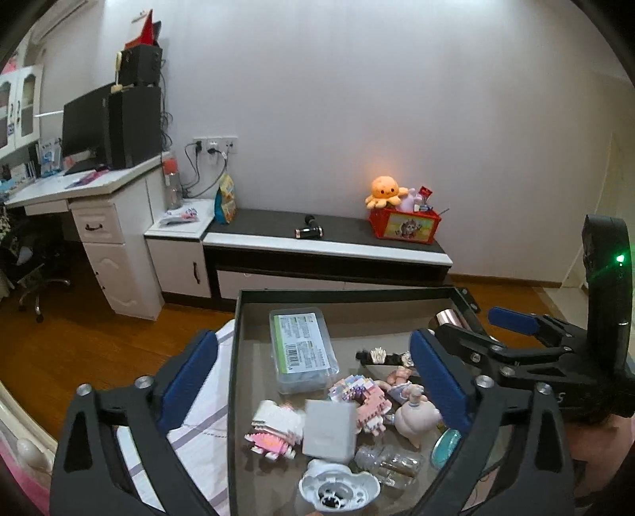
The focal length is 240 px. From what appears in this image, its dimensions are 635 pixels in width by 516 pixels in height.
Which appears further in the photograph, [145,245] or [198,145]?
[198,145]

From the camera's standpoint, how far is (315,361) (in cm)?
21.2

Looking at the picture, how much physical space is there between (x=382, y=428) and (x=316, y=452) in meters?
0.061

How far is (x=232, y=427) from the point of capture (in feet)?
0.473

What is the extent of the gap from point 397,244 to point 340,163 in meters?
0.493

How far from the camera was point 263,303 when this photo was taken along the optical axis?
258mm

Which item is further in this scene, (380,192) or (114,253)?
(380,192)

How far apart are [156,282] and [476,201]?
6.304 feet

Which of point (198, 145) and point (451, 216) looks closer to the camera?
point (198, 145)

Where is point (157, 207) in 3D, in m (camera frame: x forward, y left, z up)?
(1.009, 0.756, 0.261)

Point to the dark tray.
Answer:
[237,357]

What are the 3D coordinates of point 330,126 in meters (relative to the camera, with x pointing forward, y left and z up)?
(1.052, -0.089, 0.651)

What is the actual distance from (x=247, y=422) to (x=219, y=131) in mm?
1231

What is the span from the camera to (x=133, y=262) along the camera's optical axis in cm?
85.4

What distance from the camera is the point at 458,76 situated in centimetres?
84.8

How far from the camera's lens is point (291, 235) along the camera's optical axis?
1.082m

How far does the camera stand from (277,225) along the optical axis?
1148mm

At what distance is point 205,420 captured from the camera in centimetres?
17.5
